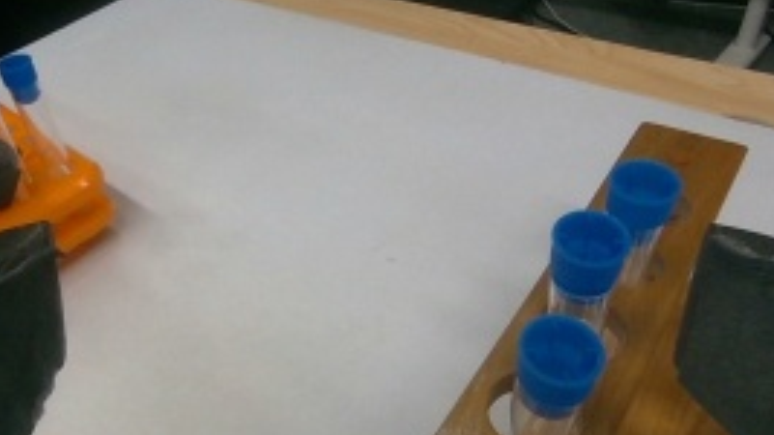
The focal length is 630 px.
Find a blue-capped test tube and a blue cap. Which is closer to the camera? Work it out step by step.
Blue-capped test tube: at (15, 68), depth ~ 29.0 cm
Blue cap: at (563, 355), depth ~ 12.5 cm
Comparison: 12.5 < 29.0
Closer to the camera: blue cap
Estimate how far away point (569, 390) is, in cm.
11.9
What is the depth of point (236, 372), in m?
0.278
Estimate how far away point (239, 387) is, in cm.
27.3
